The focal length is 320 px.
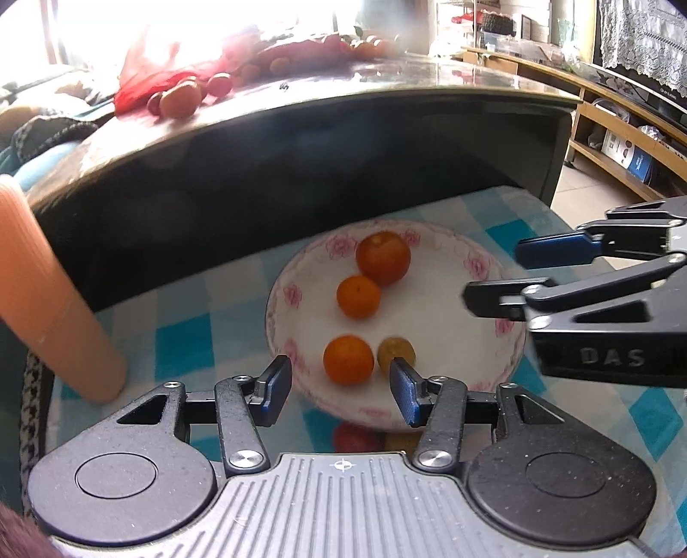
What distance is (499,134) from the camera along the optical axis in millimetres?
287

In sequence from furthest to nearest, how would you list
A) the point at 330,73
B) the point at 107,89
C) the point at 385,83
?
the point at 107,89, the point at 330,73, the point at 385,83

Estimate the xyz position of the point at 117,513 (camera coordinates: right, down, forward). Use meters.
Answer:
(-0.041, 0.041, 0.037)

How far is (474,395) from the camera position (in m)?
0.095

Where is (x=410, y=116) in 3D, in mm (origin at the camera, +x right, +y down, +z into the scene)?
(58, -149, 242)

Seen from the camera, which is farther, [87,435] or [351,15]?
[351,15]

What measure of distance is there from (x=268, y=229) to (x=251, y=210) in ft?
0.089

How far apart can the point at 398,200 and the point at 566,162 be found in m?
1.206

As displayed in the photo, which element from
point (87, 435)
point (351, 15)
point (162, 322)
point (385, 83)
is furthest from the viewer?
point (351, 15)

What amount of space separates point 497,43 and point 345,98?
5.375 ft

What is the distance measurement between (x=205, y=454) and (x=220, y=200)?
0.194 meters

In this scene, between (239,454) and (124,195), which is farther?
(124,195)

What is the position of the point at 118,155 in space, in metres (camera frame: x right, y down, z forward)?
(-0.165, -0.099, 0.178)

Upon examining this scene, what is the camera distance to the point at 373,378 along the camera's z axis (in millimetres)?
204

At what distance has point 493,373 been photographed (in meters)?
0.180

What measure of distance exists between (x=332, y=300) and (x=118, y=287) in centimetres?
21.4

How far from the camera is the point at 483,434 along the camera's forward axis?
0.583 feet

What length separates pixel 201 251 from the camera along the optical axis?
27.3 centimetres

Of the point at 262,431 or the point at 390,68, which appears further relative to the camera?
the point at 390,68

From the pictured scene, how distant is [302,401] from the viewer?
20.6cm

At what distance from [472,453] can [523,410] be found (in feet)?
0.380

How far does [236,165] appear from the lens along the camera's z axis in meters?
0.225

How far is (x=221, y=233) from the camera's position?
0.881 feet
